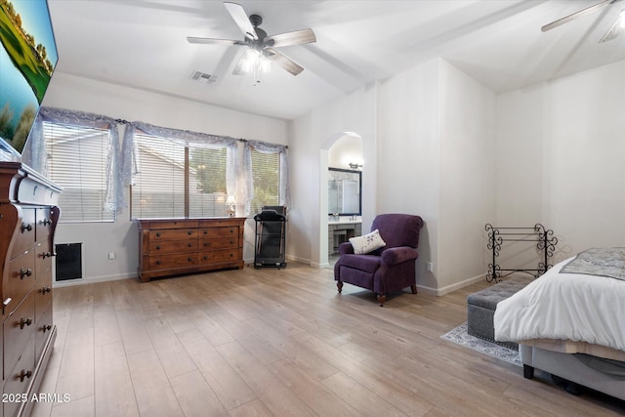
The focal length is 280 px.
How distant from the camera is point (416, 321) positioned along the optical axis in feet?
9.06

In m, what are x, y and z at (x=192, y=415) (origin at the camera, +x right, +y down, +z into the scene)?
(-0.65, 1.12, 1.52)

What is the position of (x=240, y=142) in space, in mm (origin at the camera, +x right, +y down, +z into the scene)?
(-1422, -1315, 5535)

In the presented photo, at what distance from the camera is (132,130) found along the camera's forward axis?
441 centimetres

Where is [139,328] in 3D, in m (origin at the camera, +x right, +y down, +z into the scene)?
(-1.61, 1.11, 2.59)

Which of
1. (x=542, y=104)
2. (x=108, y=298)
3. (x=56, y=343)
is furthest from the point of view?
(x=542, y=104)

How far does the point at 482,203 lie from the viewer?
14.4ft

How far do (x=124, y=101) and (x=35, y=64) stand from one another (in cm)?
274

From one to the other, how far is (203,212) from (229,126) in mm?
1730

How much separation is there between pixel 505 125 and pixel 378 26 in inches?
118

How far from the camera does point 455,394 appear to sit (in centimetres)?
169

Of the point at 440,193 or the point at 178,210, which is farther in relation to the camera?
the point at 178,210

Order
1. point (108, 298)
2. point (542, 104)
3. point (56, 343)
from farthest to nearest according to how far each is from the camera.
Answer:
point (542, 104) > point (108, 298) > point (56, 343)

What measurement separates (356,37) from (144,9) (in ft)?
7.09

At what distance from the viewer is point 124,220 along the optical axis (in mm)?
4418

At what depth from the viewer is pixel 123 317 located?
284cm

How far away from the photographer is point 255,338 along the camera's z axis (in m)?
2.41

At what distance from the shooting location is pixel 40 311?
183cm

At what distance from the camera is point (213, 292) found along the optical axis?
3697 mm

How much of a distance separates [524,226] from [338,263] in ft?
10.1

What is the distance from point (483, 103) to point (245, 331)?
4660 mm

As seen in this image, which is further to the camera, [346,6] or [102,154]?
[102,154]

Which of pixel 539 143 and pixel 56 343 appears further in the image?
pixel 539 143
